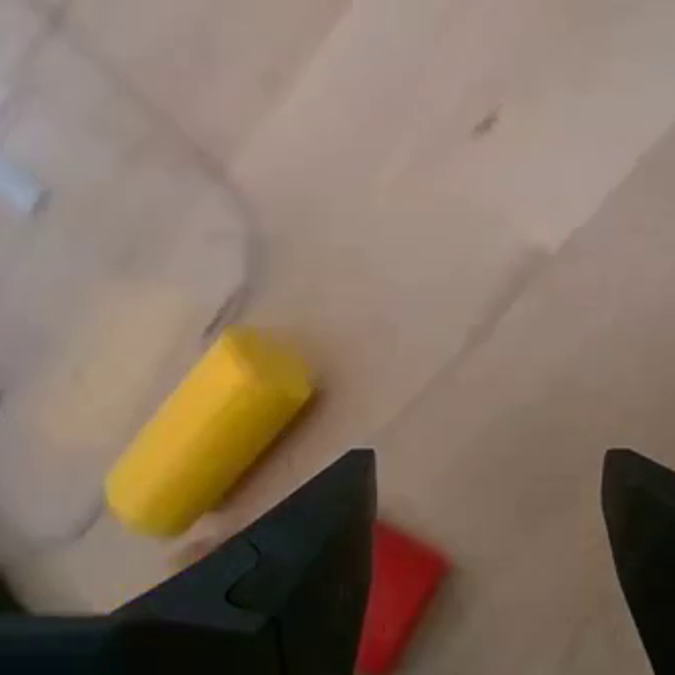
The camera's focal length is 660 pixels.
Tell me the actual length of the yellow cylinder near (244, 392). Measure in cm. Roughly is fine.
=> 7 cm
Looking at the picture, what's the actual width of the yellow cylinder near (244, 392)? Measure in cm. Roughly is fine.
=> 3 cm
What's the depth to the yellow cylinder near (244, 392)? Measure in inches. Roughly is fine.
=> 7 in
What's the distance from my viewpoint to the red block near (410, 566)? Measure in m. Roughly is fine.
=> 0.17 m
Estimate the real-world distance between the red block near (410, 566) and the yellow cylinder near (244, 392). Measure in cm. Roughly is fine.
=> 6 cm
